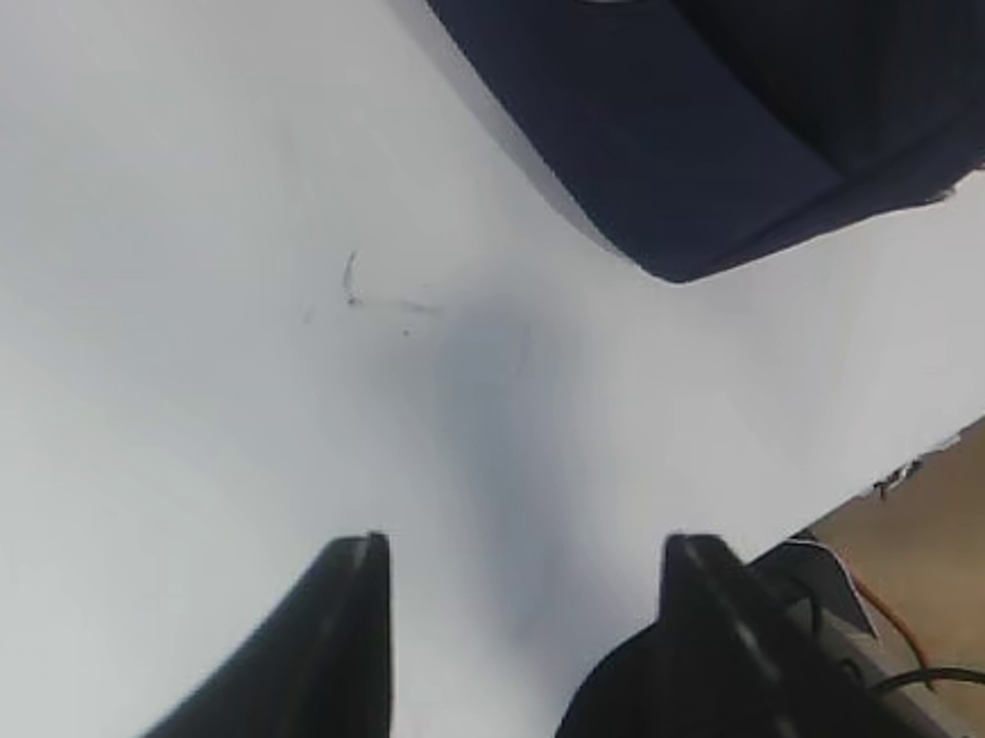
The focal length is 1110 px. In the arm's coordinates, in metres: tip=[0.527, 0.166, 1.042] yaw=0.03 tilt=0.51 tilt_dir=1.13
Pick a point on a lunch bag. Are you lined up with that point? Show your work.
Lunch bag: pixel (802, 44)
Spot straight below the gripper: (327, 492)
Gap right in the picture ≈ 0.089 m
Gap up in the picture ≈ 0.108 m
Picture right, in the arm's axes = (cos(yaw), sin(yaw)) = (cos(0.03), sin(0.03)) = (1.000, 0.030)
Picture up, in the arm's axes = (-sin(yaw), cos(yaw)) = (-0.030, 1.000)
Move = gap right · picture right + gap up · picture up = 0.089 · (1.000, 0.030) + 0.108 · (-0.030, 1.000) = (0.086, 0.111) m
New position = tip + move = (0.527, 0.166) + (0.086, 0.111) = (0.613, 0.277) m
Length of the move = √(0.086² + 0.111²) = 0.140 m
Lined up (within 0.02 m)? 0.140 ≥ 0.02, so no
